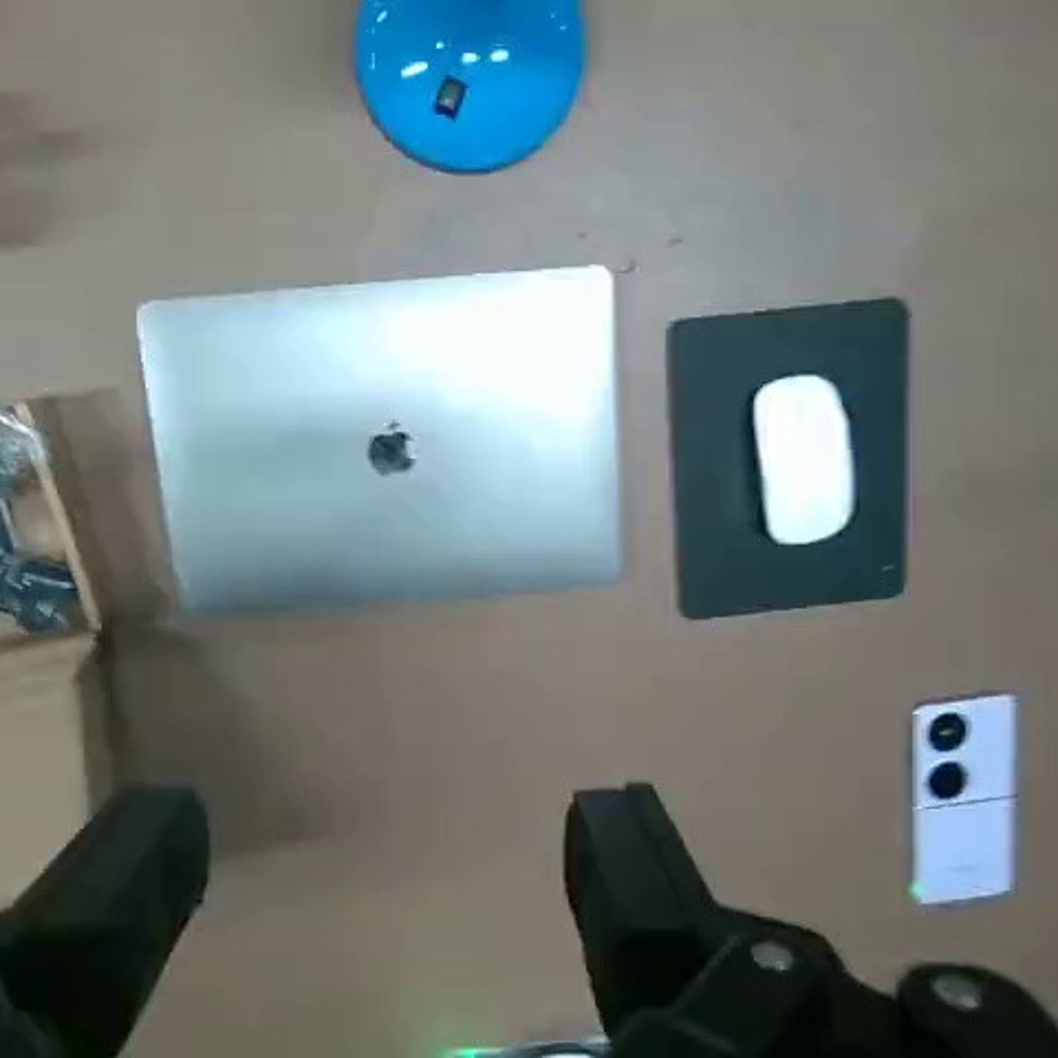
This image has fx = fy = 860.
Which of the two, the laptop or the white mouse, is wider in reality?
laptop
If the blue lamp @ x=468, y=82 marks the destination, how far should the white mouse @ x=801, y=419 travel left/right, up/down and forward/back as the camera sees it? I need it in m. Count left and up and forward as positive.
[0.218, 0.202, -0.035]
Toward which side of the frame must the white mouse be moved to get to the laptop? Say left or right.
left
To head to the blue lamp, should the laptop move down or up in the image?
up
